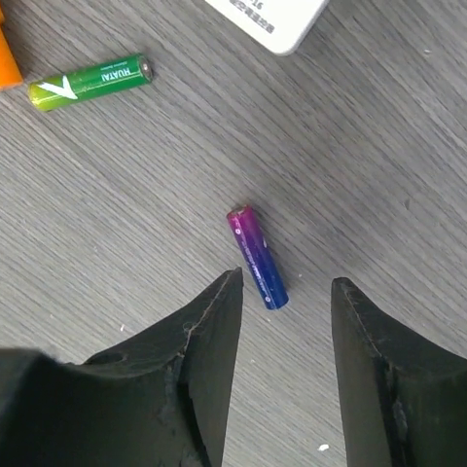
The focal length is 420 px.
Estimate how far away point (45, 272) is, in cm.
18.3
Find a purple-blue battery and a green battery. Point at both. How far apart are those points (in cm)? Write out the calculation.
Purple-blue battery: pixel (256, 257), depth ≈ 16.4 cm
Green battery: pixel (89, 80), depth ≈ 14.3 cm
Offset across the image ≈ 8.3 cm
Depth offset = 16.4 − 14.3 = 2.1 cm
Distance = √(offset across the image² + depth offset²) = √(8.3² + 2.1²) = 8.6 cm
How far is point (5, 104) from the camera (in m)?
0.157
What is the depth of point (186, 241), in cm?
17.4
